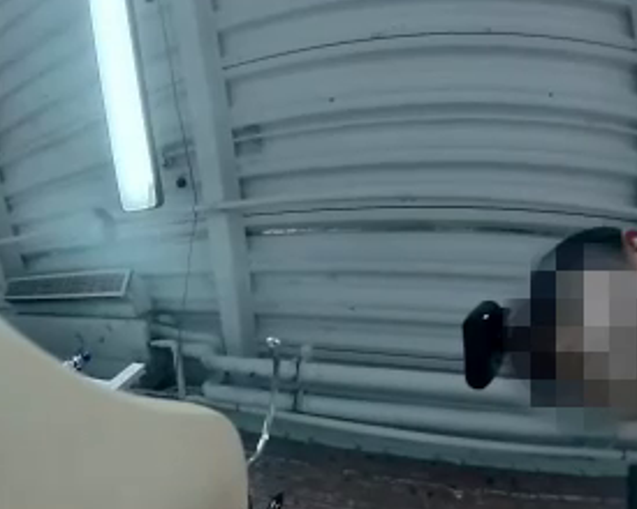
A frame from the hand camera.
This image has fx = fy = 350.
By how much does the camera's distance to the spot at pixel (198,255) exceed its distance to the spot at pixel (309,68), in feet? Digits only.
0.9
Give me the direct distance from the spot at pixel (487,200) to the spot at pixel (244,112). In feet, please. Digits only.
3.7
Estimate the distance between the camera and the spot at pixel (163,278). In feet, please. Digits only.
6.4
how far away is the spot at pixel (72,40) from the camera in this shot
In feet, please. Digits only.
5.5
Distance of the spot at pixel (487,200) from the lens, in feet? Digits only.
5.1
I want to know how far the spot at pixel (244,112) is from the camera. In feet, please. Digits only.
5.5
Could you estimate how far the spot at pixel (218,82) is from the camera, in feet? Digits only.
5.2
How much is the distance from the spot at pixel (198,255) to the spot at pixel (218,82), in feet? Digits only.
2.9
